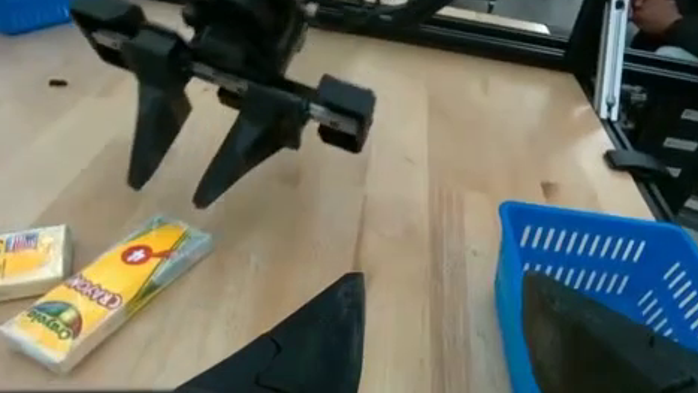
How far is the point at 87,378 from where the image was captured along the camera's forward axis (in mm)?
222

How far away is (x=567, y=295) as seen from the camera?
0.283 ft

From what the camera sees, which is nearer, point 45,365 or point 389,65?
point 45,365

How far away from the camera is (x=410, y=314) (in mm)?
265

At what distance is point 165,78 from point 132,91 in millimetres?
169

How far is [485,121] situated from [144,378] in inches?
13.66

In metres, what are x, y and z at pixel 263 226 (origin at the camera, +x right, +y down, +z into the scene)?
(-0.052, 0.019, 0.308)

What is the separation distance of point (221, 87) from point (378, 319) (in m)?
0.155

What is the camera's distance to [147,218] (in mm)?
304

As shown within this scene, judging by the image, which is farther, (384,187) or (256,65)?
(384,187)

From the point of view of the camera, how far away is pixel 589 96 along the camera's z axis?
1.695 ft

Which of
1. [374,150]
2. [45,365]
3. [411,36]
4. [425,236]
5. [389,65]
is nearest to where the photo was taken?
[45,365]

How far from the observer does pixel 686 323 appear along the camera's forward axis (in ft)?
0.773

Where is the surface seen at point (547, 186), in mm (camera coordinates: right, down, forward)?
(160, -8, 375)

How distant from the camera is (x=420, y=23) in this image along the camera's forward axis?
1.839ft

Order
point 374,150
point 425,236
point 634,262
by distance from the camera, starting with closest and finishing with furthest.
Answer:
point 634,262 → point 425,236 → point 374,150

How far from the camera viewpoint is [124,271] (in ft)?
0.824

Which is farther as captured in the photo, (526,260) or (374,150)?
(374,150)

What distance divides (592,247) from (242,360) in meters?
0.251

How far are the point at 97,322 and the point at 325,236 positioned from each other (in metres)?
0.129

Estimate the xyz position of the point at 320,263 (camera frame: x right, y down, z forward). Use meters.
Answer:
(-0.016, 0.040, 0.288)

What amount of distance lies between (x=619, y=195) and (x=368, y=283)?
23.4 cm

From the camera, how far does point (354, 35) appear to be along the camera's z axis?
0.570m
